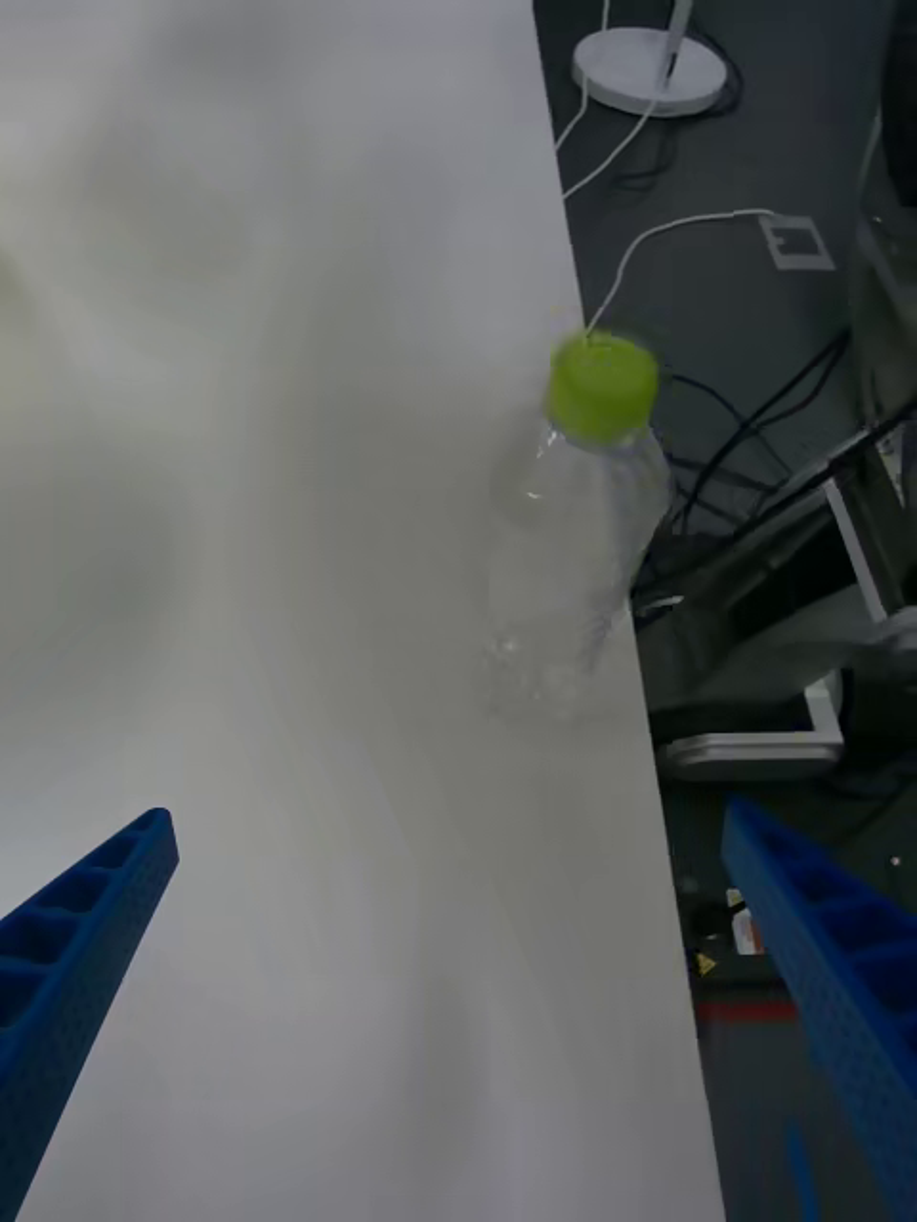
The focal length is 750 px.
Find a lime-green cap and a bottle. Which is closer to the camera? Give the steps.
Lime-green cap: at (600, 388), depth ≈ 20.9 cm
Bottle: at (574, 506), depth ≈ 23.7 cm
Comparison: 20.9 < 23.7
Closer: lime-green cap
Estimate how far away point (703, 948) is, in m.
0.82
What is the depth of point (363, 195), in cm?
60.8
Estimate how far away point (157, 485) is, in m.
0.45
